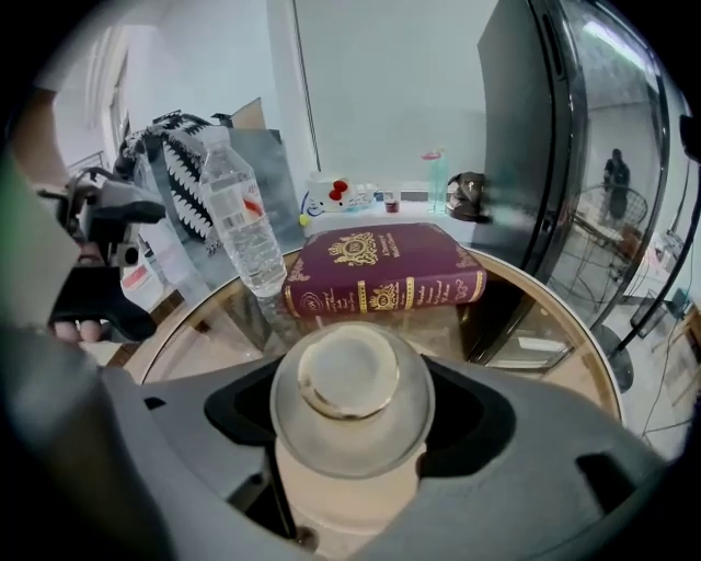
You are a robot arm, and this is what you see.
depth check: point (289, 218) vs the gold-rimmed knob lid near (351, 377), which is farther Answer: point (289, 218)
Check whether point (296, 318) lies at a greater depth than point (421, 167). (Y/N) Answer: N
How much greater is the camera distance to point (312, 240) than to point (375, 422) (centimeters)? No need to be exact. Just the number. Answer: 20
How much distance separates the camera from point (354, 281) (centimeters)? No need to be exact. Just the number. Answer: 16
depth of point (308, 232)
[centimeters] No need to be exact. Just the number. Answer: 82
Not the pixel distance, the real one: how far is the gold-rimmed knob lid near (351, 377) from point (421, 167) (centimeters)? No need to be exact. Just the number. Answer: 89
